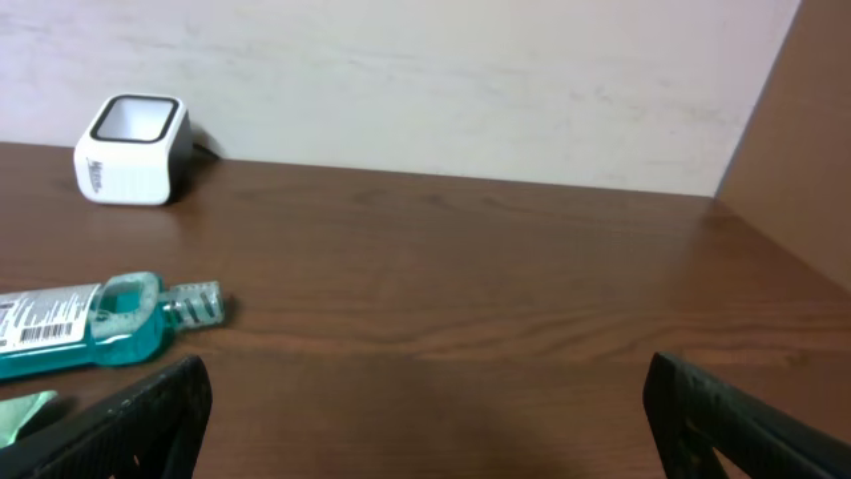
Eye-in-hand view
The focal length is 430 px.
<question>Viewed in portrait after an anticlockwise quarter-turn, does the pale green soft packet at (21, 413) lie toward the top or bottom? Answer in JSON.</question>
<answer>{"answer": "bottom"}</answer>
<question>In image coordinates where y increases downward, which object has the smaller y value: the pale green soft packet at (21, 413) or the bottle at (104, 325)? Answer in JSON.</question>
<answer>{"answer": "the bottle"}</answer>
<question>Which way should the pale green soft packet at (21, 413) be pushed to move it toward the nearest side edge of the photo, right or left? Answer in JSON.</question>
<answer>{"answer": "left"}</answer>
